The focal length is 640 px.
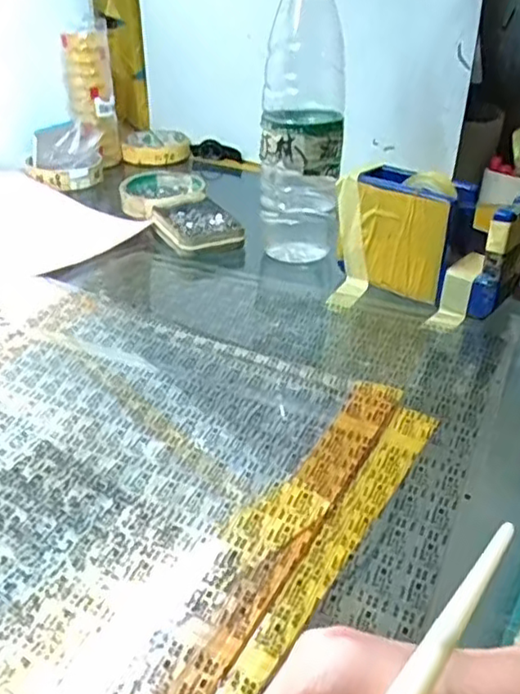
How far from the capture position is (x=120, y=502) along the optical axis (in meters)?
0.30

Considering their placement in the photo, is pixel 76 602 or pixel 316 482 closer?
pixel 76 602

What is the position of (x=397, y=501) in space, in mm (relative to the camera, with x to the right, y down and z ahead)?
(65, 73, 305)

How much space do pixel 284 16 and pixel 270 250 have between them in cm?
18.4

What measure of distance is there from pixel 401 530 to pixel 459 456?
61 mm

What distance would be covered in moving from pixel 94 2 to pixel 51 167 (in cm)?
24.2

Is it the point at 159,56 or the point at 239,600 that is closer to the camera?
the point at 239,600

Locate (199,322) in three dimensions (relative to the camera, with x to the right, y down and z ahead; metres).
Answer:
(-0.041, -0.017, 0.445)

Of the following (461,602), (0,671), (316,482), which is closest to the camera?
(461,602)

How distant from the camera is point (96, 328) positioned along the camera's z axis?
0.43 m

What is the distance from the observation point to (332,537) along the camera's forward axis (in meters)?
0.29

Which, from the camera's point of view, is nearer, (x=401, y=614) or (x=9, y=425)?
(x=401, y=614)

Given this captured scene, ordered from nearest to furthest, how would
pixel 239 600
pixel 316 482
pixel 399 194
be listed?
1. pixel 239 600
2. pixel 316 482
3. pixel 399 194

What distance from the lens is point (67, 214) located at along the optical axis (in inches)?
24.81

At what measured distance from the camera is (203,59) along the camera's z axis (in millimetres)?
747

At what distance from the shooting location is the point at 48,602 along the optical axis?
254 mm

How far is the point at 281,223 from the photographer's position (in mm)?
536

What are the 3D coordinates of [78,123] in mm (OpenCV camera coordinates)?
(-213, -262, 755)

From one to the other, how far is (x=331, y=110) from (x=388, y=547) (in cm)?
37.5

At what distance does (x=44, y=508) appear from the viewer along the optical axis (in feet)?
0.97

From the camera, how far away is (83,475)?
314mm

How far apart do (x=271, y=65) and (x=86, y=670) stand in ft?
1.39
